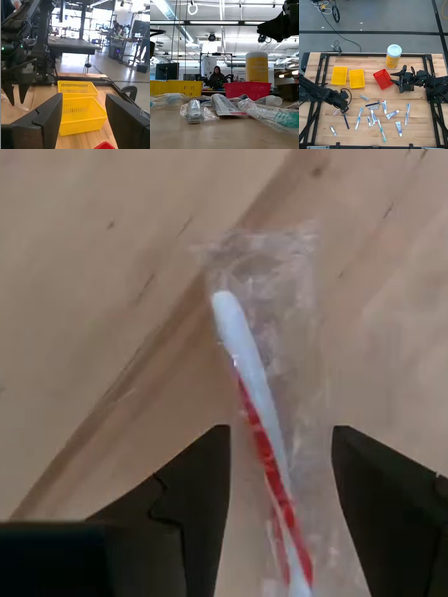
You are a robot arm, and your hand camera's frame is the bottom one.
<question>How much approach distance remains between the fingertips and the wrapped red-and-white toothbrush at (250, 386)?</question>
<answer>1.0 cm</answer>
